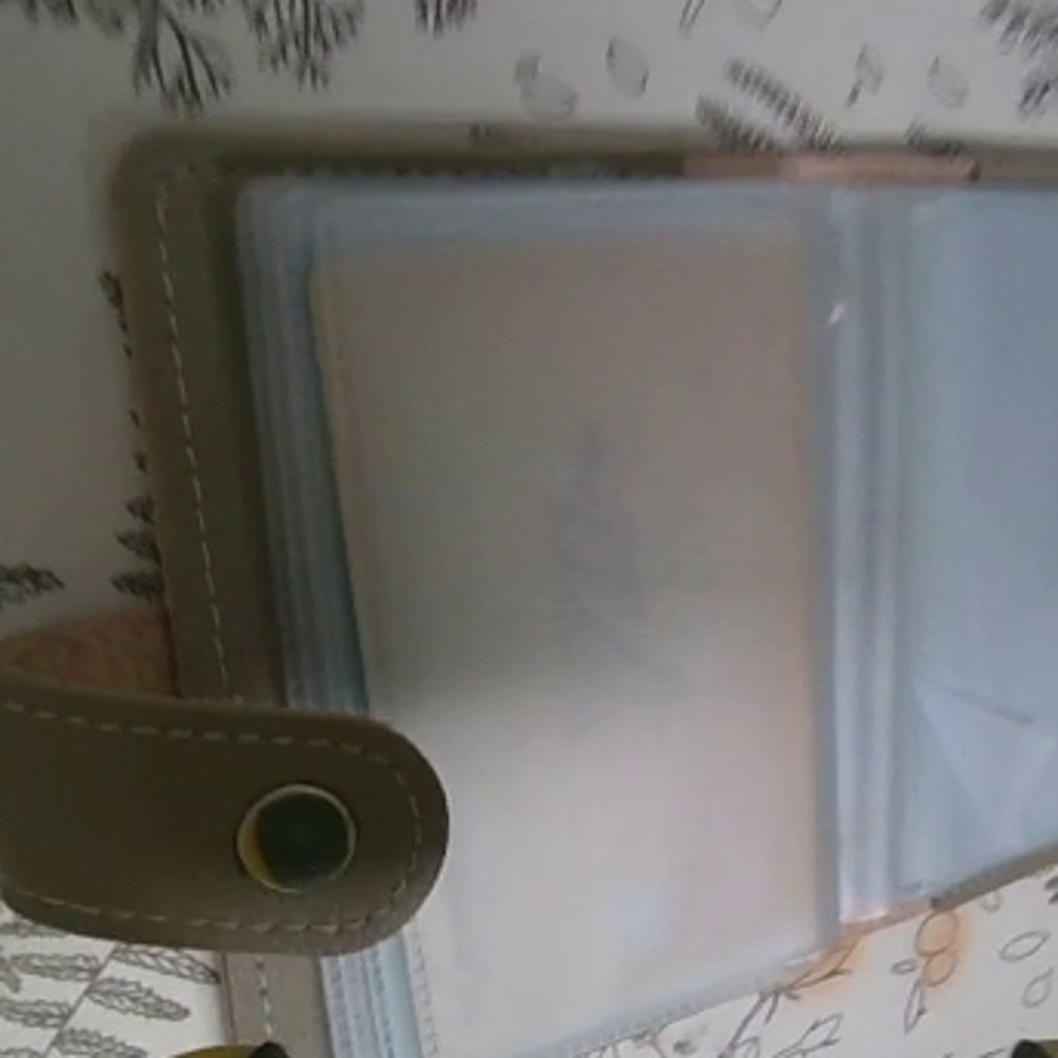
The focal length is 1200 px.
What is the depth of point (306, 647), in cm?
11.6
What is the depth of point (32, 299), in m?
0.10
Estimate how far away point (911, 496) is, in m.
0.15
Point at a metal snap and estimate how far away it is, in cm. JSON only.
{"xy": [299, 835], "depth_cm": 10.0}
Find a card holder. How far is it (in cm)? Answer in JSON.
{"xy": [930, 579], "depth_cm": 15.7}
